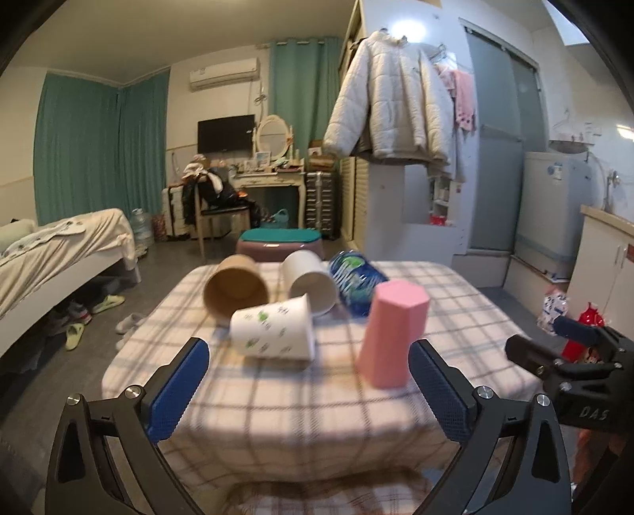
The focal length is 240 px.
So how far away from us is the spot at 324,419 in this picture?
Approx. 187 millimeters.

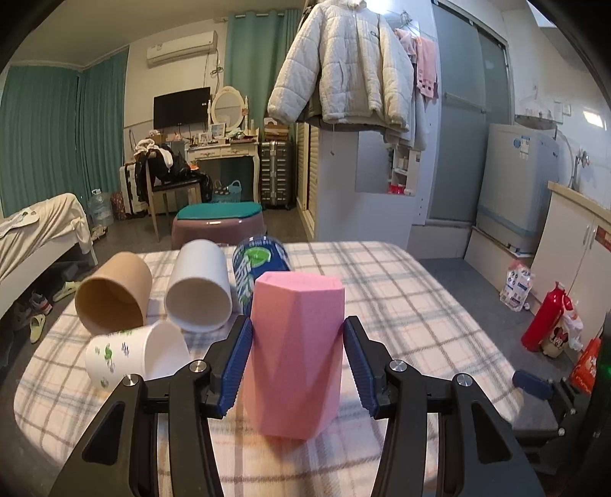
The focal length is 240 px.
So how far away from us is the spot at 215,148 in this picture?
Approx. 2029 millimeters.

